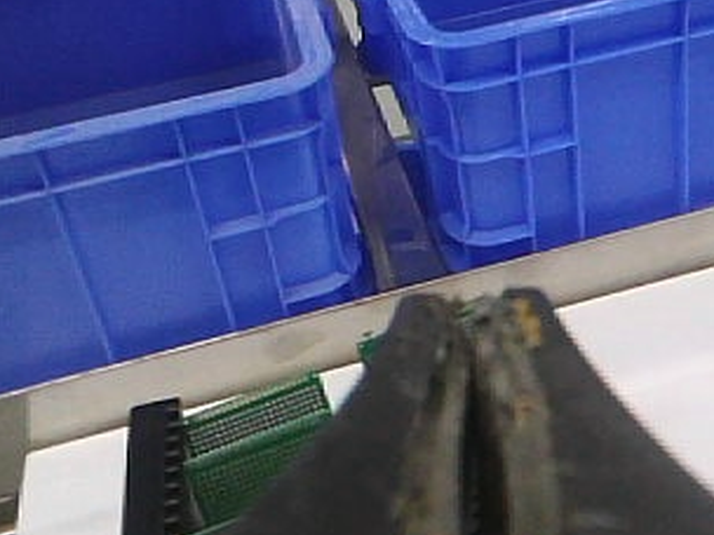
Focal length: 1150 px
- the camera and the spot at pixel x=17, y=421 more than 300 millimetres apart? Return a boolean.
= true
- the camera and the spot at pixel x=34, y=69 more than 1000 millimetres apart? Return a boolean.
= false
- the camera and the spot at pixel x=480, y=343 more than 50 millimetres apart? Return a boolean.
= true
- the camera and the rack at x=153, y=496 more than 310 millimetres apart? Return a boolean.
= true
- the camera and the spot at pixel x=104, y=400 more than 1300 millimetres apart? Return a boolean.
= false
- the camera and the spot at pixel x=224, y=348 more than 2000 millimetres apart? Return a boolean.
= false
